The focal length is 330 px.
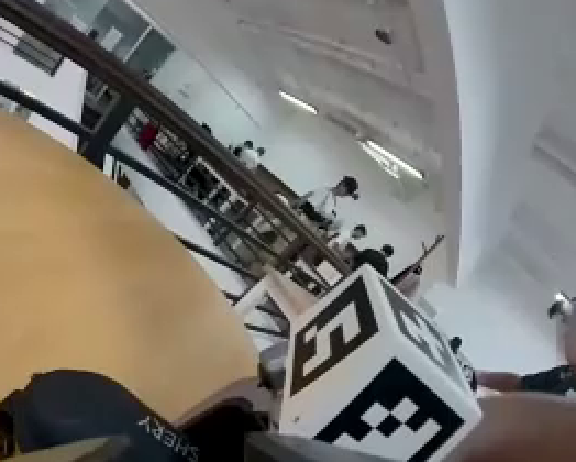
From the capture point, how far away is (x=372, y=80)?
16.061 feet

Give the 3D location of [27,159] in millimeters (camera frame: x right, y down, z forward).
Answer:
(-451, -147, 473)

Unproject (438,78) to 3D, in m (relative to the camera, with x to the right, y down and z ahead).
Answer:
(0.914, -0.893, 1.961)

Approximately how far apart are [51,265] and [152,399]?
202 mm

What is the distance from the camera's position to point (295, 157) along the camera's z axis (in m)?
6.264

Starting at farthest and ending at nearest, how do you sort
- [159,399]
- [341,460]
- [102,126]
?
[102,126], [159,399], [341,460]

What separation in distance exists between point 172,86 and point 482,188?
509.6 cm

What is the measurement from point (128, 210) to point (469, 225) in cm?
384.9

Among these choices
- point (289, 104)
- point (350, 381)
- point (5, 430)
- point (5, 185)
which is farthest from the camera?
point (289, 104)

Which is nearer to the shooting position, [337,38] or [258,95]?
[337,38]

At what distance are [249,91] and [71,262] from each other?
652.7cm

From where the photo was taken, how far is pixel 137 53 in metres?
5.348

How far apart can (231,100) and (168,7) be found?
2007mm

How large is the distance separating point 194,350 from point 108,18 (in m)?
6.513

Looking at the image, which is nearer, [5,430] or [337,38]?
[5,430]

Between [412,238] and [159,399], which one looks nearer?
[159,399]

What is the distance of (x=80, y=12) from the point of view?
444.0cm

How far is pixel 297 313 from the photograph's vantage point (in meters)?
1.270

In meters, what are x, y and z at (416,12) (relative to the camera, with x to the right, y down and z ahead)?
(0.693, -1.085, 1.601)

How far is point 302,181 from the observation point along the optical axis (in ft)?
20.131

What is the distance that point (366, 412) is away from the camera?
0.103 metres

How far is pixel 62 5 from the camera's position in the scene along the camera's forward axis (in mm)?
4192

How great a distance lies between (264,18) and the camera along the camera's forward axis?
5451mm
